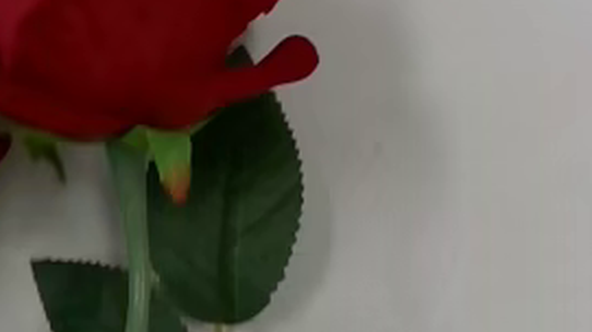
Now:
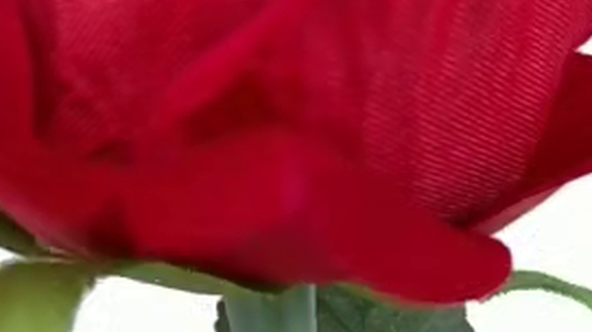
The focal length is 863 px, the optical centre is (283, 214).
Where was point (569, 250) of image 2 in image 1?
out of view
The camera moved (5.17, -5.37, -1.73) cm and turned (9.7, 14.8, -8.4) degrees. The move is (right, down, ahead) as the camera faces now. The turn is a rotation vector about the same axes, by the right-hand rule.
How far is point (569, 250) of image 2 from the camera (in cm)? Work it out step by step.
Same point in image 1: out of view, so can't triangulate
Depth by eye ≈ 28.9 cm
